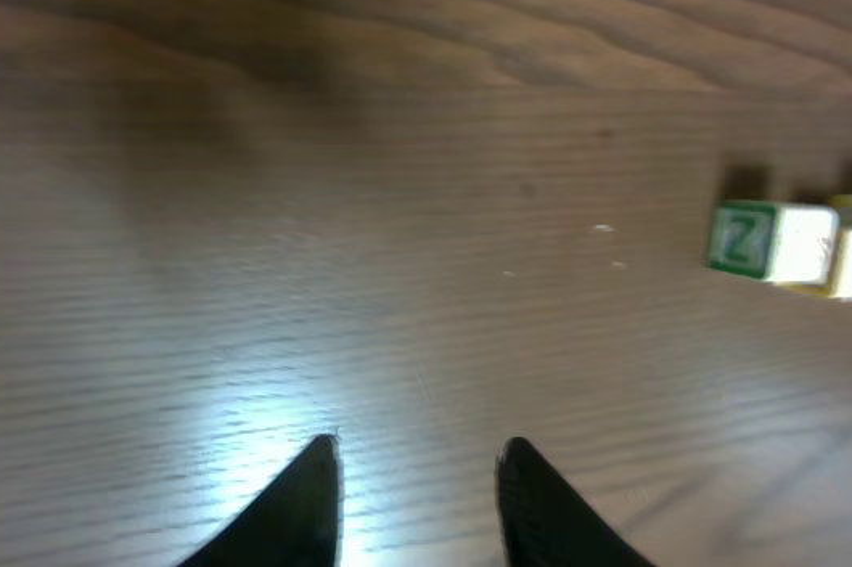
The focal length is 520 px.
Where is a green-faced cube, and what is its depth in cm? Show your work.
Pixel: (772, 240)
Edges: (770, 281), (776, 203)
Size in pixels = √((776 − 770)² + (281 − 203)²) = 78 px
Actual size ≈ 3.0 cm
Depth = focal length × actual size ÷ size in pixels = 520 × 3.0 ÷ 78 = 20.0 cm
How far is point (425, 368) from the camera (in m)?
0.190
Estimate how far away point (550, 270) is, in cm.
20.0
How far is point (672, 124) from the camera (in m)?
0.207
